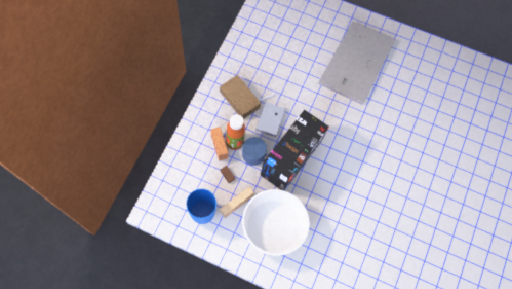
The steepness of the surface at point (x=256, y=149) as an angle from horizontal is 0 degrees.
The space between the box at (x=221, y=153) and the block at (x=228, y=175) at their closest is 0.7 inches.
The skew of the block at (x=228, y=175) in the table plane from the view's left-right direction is 55 degrees.
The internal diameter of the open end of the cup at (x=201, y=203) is 2.5 inches.
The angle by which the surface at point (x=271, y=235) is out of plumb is 90 degrees.
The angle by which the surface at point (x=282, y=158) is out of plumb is 90 degrees.
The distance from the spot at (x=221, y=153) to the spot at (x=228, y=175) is 2.2 inches.
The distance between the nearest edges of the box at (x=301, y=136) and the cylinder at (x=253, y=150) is 0.6 inches.
